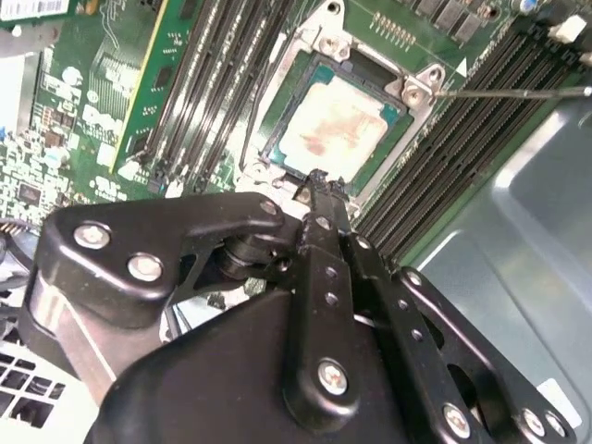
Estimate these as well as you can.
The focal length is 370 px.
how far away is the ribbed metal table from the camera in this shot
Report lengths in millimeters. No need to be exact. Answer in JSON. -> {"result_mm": null}
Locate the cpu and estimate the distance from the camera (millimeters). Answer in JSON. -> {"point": [333, 129], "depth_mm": 177}
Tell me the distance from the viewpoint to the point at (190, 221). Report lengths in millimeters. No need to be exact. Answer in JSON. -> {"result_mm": 89}
